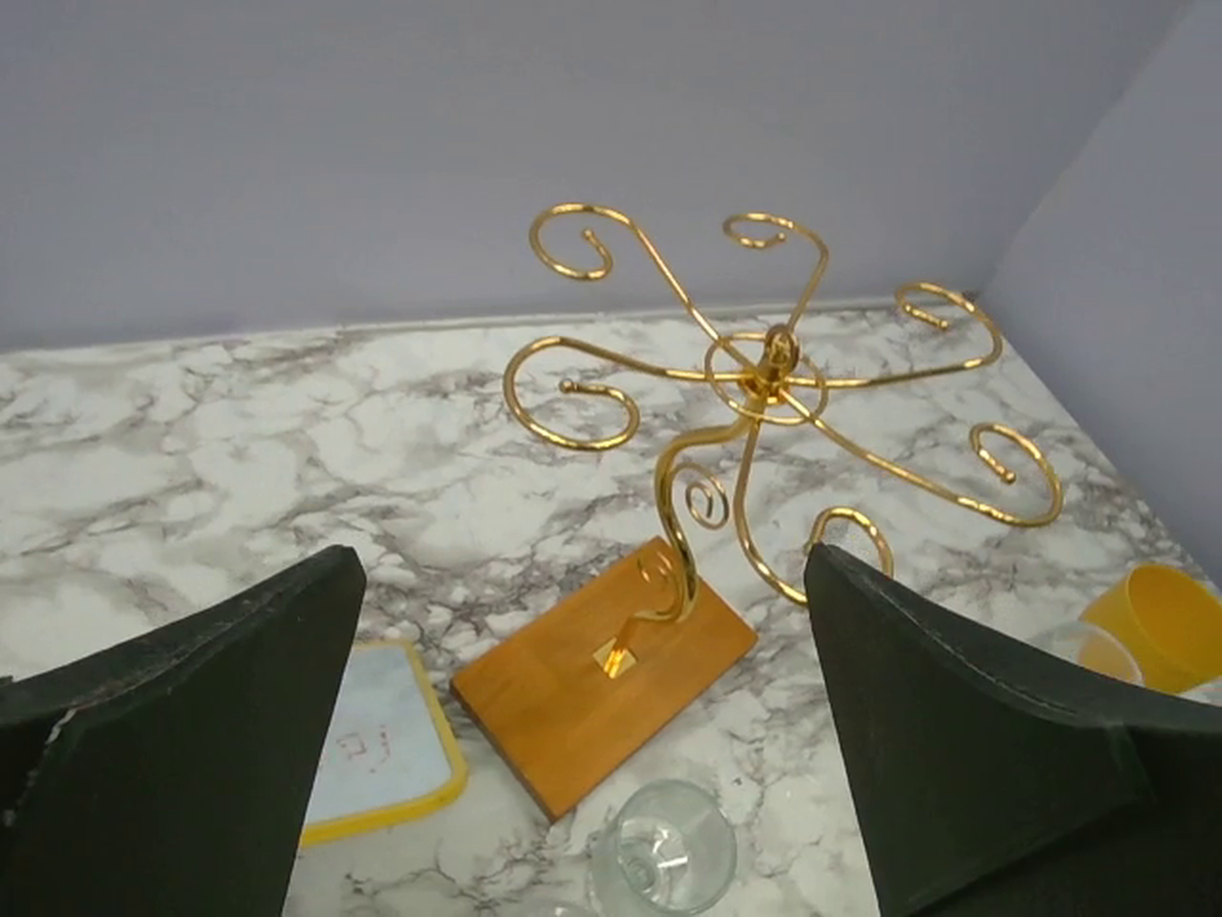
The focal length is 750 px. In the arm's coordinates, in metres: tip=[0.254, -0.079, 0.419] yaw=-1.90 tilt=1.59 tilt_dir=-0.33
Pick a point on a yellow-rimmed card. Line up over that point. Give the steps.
Yellow-rimmed card: pixel (382, 736)
Spot straight below the gripper: below the image
Error right in the image: about -0.055 m
Error up in the image: about 0.046 m
Image right, in the arm's axes = (cos(yaw), sin(yaw)) = (cos(-1.90), sin(-1.90)) = (-0.323, -0.946)
Image up, in the arm's axes = (-sin(yaw), cos(yaw)) = (0.946, -0.323)
Move = error right * image right + error up * image up = -0.055 * (-0.323, -0.946) + 0.046 * (0.946, -0.323) = (0.061, 0.037) m
Target = tip + move = (0.254, -0.079) + (0.061, 0.037) = (0.315, -0.042) m
Length of the move = sqrt(0.061^2 + 0.037^2) = 0.071 m
Lined up before moving (within 0.02 m)? 0.071 >= 0.02, so no
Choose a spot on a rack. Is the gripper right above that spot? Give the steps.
Rack: pixel (766, 371)
Spot straight below the gripper: below the image
Error right in the image: about 0.088 m
Error up in the image: about 0.159 m
Image right, in the arm's axes = (cos(yaw), sin(yaw)) = (cos(-1.90), sin(-1.90)) = (-0.323, -0.946)
Image up, in the arm's axes = (-sin(yaw), cos(yaw)) = (0.946, -0.323)
Move = error right * image right + error up * image up = 0.088 * (-0.323, -0.946) + 0.159 * (0.946, -0.323) = (0.122, -0.135) m
Target = tip + move = (0.254, -0.079) + (0.122, -0.135) = (0.376, -0.214) m
Length of the move = sqrt(0.122^2 + (-0.135)^2) = 0.182 m
Lined up (within 0.02 m)? 0.182 >= 0.02, so no
